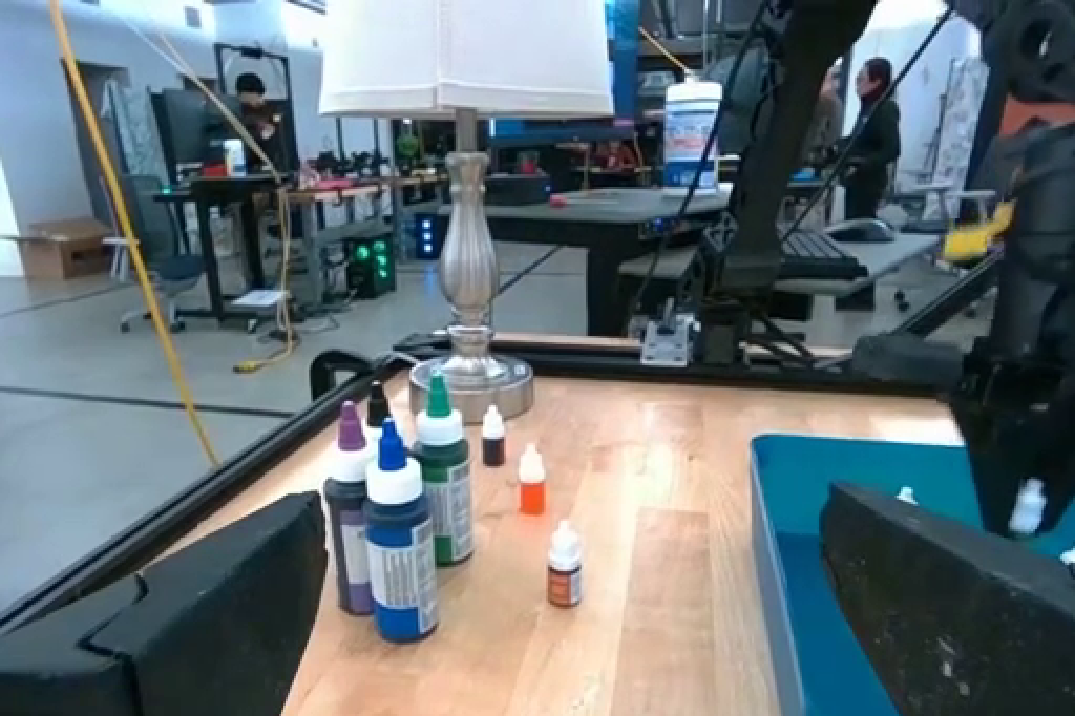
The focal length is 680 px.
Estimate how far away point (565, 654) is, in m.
0.344
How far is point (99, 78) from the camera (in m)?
4.772
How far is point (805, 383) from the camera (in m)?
0.695
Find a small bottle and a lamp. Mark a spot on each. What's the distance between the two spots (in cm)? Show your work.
Small bottle: at (567, 549), depth ≈ 38.4 cm
Lamp: at (465, 61), depth ≈ 47.3 cm
Gap across the image ≈ 32.5 cm
Depth gap = 47.3 - 38.4 = 8.9 cm
Total distance = sqrt(gap across the image^2 + depth gap^2) = sqrt(32.5^2 + 8.9^2) = 33.7 cm
